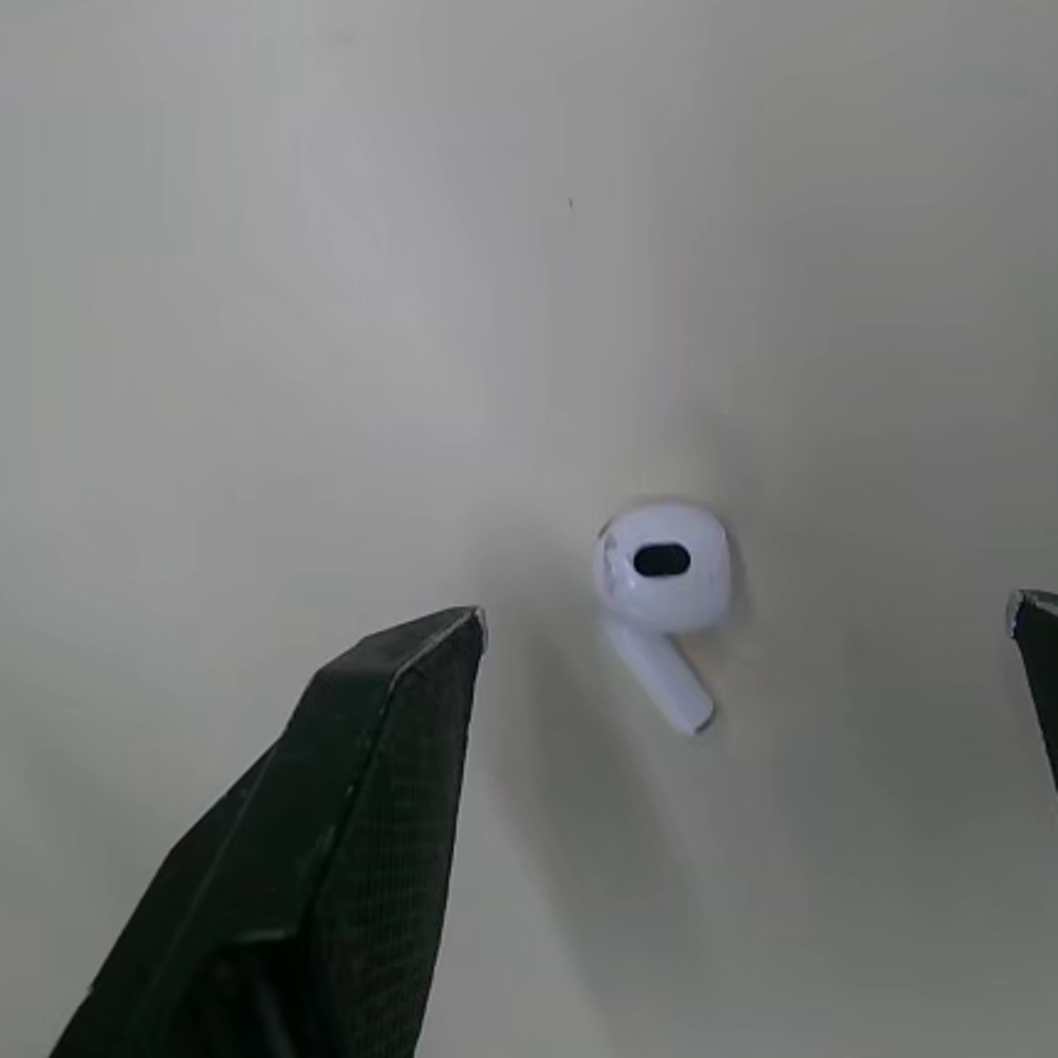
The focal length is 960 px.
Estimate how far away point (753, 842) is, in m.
0.135
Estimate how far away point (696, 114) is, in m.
0.105
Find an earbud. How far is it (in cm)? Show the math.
Location: (662, 558)
Endpoints: (605, 617), (723, 617)
Span in the image = 723 - 605 = 118 px
Actual span ~ 1.5 cm
Distance = focal length * actual span / span in the image = 960 * 1.5 / 118 = 12.2 cm
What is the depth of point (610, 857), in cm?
13.6
